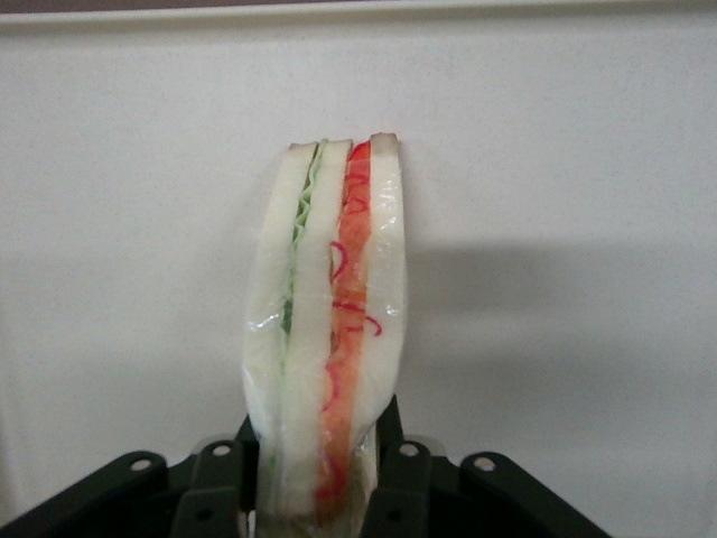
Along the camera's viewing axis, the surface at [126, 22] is 0.18 metres out.
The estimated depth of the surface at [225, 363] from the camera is 0.21 metres.
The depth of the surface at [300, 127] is 0.19 metres.
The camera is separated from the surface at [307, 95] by 0.18 metres.
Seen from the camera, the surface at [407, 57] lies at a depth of 0.18 metres.
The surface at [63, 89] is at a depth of 0.19 metres.
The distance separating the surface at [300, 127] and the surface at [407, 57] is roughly 0.05 metres.
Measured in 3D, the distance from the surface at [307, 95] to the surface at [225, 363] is 0.13 metres.
